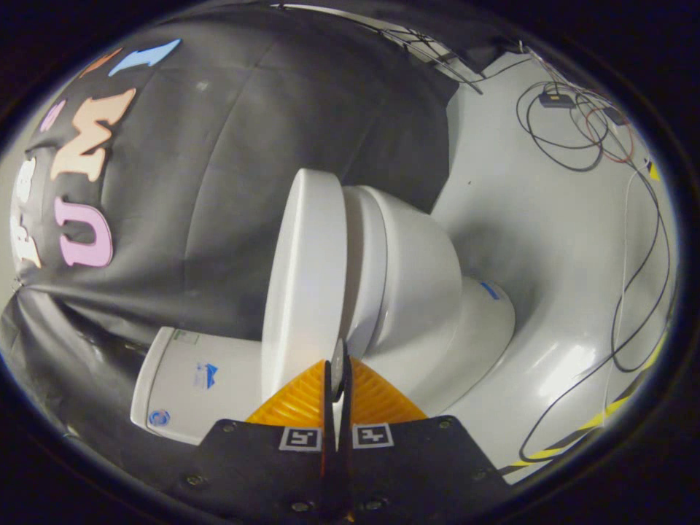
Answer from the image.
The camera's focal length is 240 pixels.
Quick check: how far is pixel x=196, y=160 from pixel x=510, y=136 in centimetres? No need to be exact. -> 88
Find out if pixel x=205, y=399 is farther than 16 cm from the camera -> yes
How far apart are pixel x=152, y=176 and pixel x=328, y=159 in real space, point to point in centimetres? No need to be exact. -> 52
